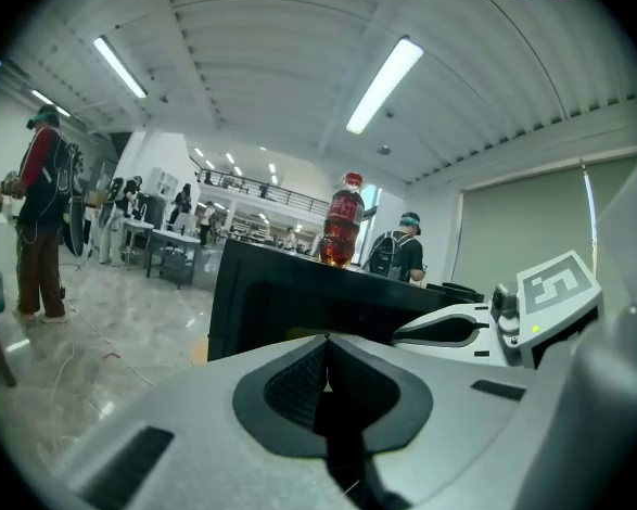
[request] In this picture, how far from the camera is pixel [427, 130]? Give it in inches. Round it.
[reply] 59 inches
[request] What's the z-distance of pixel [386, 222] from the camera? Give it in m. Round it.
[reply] 3.29 metres
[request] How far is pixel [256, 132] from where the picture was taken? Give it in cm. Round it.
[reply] 228 centimetres
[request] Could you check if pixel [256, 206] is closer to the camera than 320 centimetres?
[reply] nope
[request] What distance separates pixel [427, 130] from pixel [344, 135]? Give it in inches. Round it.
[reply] 44 inches
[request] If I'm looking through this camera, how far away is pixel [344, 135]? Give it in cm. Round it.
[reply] 206 centimetres
